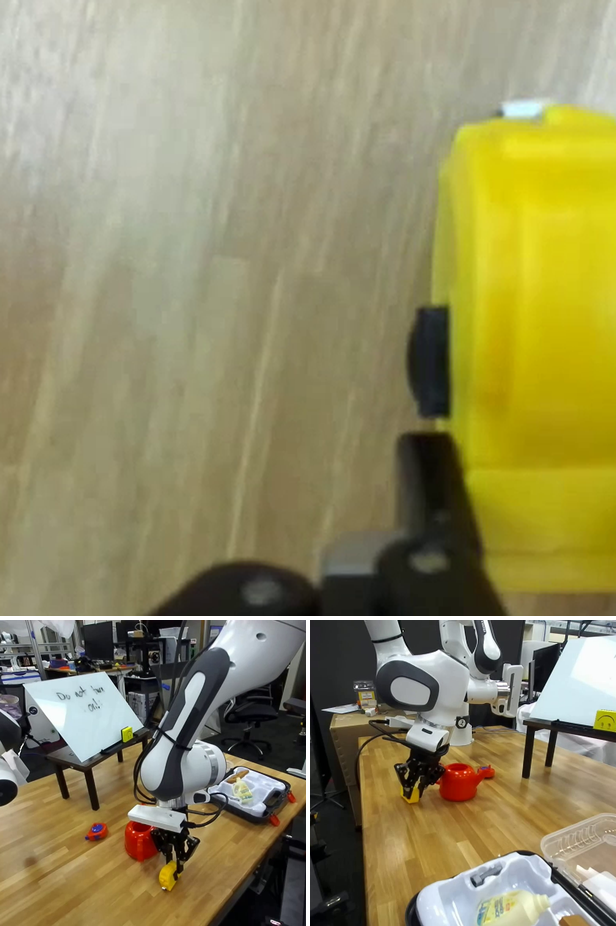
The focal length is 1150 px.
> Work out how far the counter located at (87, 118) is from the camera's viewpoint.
about 20.7 centimetres
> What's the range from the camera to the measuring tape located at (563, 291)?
about 14.4 centimetres
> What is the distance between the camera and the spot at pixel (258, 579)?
about 11.9 centimetres
